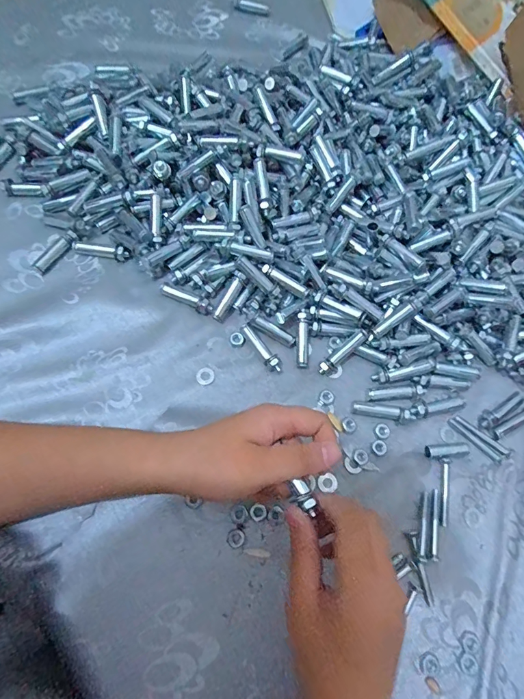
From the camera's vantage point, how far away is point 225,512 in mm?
318

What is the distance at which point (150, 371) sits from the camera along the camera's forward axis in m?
0.35

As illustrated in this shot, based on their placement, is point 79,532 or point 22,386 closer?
point 79,532

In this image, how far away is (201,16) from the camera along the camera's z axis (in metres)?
0.53

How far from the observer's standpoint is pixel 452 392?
366mm

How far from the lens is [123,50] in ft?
1.63

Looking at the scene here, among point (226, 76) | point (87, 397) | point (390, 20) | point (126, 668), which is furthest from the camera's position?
point (390, 20)

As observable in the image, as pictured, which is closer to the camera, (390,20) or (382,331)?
(382,331)

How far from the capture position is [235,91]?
0.43 m

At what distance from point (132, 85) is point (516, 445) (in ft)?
1.75

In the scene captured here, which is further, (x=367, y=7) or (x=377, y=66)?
(x=367, y=7)

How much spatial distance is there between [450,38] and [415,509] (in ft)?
1.85

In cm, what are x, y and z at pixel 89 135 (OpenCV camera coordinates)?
(-17.9, -22.2, 40.7)

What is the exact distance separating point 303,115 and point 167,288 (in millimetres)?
245

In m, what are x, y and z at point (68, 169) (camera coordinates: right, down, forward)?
(-0.201, -0.187, 0.406)

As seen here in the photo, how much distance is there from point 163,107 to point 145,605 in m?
0.47

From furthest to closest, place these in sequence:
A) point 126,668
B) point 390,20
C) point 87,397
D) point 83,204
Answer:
point 390,20 > point 83,204 > point 87,397 > point 126,668

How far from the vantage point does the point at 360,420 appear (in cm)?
35.3

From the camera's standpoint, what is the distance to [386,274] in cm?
37.6

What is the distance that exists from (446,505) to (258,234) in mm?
299

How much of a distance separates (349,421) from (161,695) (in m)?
0.24

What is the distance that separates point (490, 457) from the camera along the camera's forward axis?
0.35 metres

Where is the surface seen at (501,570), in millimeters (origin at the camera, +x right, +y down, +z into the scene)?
(196, 181, 321)
